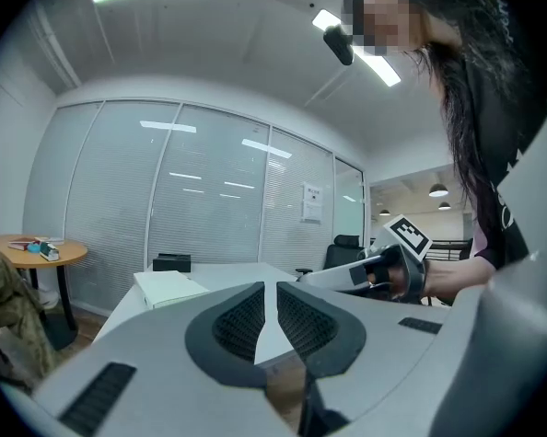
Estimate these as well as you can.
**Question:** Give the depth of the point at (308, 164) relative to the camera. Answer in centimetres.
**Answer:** 169.4 cm.

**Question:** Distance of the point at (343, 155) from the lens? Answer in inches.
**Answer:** 80.8 in.

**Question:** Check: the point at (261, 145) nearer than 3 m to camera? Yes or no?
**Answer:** Yes.

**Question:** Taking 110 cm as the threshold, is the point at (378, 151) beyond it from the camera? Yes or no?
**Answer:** Yes.

